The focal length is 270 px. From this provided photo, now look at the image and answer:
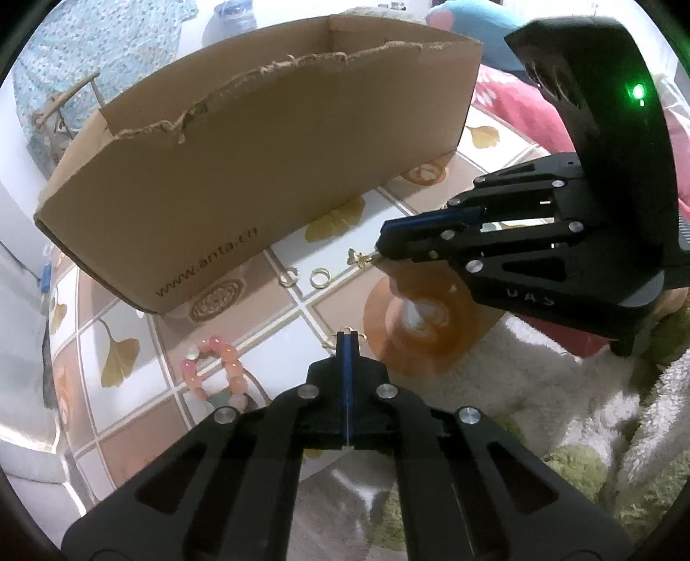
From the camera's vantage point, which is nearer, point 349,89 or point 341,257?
point 349,89

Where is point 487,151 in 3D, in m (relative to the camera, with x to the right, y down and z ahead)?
(0.142, -0.125, 0.220)

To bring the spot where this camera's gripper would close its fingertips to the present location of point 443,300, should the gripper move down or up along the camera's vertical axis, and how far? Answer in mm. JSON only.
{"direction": "up", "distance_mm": 20}

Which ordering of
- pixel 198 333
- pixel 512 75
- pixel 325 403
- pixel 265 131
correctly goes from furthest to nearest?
pixel 512 75 → pixel 198 333 → pixel 265 131 → pixel 325 403

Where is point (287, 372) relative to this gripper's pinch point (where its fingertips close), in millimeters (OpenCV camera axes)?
(-31, 16, 0)

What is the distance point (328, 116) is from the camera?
4.66 inches

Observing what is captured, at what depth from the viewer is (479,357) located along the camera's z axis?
0.129 m

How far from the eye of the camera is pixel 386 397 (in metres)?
0.076

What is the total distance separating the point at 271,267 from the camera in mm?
163

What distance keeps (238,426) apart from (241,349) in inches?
3.12

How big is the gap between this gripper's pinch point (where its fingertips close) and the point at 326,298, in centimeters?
3.2

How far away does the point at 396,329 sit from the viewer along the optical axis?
14.0 cm

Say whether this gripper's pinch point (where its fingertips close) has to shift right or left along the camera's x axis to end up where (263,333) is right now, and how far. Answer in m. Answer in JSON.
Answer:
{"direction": "left", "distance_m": 0.047}

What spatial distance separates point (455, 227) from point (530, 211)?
0.047 meters

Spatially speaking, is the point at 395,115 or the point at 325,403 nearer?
the point at 325,403

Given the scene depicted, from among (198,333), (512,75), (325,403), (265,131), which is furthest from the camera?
(512,75)

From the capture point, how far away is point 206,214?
119 millimetres

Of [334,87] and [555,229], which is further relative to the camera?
[334,87]

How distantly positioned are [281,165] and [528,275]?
12.6cm

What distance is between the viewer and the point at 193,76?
0.626ft

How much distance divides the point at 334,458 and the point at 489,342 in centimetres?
10.5

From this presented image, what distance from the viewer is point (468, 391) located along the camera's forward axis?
120 millimetres

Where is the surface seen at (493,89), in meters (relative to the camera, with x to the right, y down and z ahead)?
(0.220, -0.277, 0.279)

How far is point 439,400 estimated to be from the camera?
119mm

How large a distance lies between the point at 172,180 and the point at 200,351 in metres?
0.097

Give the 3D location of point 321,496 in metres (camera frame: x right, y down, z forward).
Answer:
(-0.013, 0.110, 0.097)

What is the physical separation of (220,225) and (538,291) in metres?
0.150
